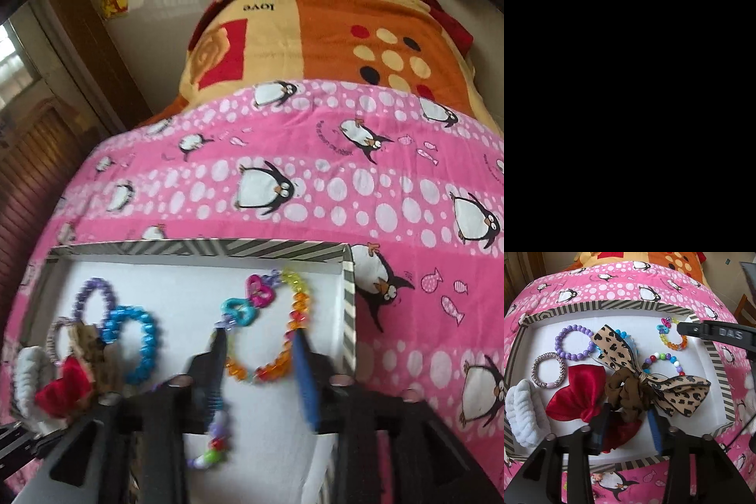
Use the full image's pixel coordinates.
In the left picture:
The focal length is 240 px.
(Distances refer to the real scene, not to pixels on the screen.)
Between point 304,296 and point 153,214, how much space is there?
179mm

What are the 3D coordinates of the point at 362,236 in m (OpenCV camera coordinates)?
(0.082, -0.012, 0.166)

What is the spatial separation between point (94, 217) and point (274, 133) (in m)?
0.26

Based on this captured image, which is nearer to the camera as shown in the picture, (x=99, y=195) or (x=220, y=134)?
(x=220, y=134)

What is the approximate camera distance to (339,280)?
0.15m

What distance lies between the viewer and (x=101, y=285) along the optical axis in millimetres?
202

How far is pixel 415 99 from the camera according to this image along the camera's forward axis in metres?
0.18

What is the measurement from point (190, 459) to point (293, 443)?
7.1 cm

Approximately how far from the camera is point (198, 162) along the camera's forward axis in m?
0.24

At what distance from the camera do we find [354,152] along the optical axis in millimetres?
193

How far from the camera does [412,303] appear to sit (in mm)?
133

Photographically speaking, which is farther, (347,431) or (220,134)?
(220,134)

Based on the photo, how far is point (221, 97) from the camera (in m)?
0.28

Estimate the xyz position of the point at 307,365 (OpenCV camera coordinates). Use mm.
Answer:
(22, 44, 85)

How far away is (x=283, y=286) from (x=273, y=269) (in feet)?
0.05

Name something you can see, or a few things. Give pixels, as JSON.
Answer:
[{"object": "orange pillow", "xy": [331, 43]}, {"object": "blue bead bracelet", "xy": [137, 337]}, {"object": "multicoloured bead bracelet", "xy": [281, 330]}]

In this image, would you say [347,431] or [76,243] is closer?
[347,431]

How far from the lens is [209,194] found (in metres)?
0.22
